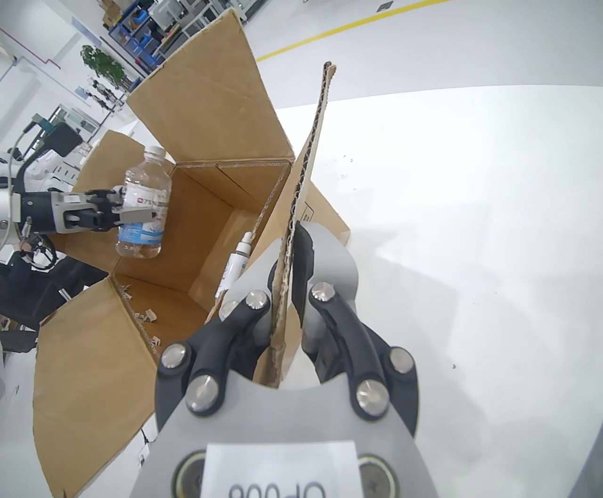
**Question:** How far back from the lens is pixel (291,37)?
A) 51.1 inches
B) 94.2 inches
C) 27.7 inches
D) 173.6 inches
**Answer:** B) 94.2 inches

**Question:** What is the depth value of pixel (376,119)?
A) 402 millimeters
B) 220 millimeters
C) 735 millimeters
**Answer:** A) 402 millimeters

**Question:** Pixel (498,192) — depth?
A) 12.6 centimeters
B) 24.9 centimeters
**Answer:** B) 24.9 centimeters

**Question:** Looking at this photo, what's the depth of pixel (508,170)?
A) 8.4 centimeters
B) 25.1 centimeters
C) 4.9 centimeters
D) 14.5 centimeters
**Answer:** B) 25.1 centimeters

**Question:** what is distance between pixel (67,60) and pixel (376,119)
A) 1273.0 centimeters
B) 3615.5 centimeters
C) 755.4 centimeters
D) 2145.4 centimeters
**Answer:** C) 755.4 centimeters

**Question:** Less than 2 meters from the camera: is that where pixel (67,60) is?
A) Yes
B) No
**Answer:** B) No

